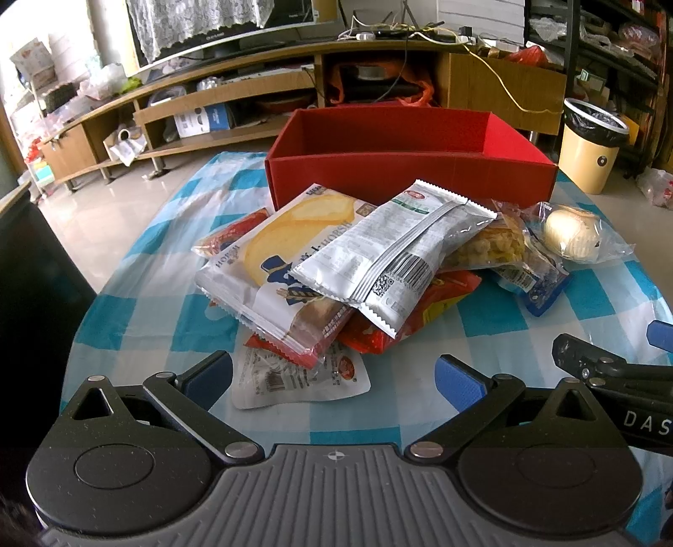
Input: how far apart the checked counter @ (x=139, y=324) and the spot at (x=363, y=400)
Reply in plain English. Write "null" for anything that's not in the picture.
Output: Approximately 19.5 centimetres.
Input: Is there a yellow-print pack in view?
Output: yes
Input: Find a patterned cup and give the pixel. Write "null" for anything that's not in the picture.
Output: null
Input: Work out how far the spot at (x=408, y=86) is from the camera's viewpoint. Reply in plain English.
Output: 85.1 centimetres from the camera.
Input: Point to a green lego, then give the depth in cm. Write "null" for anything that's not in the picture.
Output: null
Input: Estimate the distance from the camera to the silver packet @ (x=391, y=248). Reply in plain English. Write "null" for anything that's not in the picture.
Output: About 17.5 centimetres.
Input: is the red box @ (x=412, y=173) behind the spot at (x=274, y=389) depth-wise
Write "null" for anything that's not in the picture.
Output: yes
